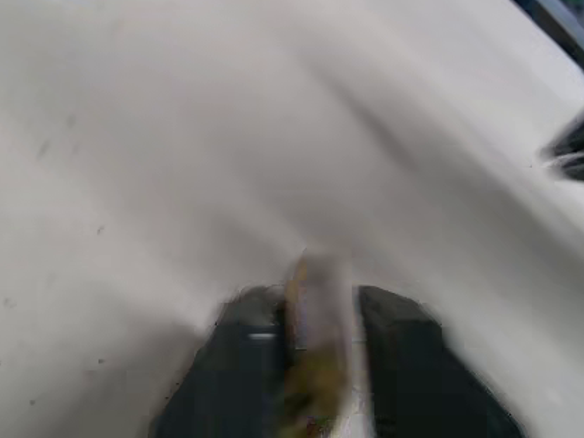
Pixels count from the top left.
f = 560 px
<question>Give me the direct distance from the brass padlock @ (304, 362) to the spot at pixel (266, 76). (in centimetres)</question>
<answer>around 11.6 cm</answer>
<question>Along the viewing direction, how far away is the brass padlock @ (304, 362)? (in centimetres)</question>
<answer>around 8.2 cm</answer>
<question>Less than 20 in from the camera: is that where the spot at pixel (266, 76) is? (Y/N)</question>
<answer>Y</answer>
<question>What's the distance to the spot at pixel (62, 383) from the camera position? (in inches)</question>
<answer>around 3.3 in</answer>
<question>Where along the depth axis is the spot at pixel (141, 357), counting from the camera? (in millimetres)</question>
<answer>around 94 mm</answer>
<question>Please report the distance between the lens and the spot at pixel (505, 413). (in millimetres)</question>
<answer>around 70 mm</answer>
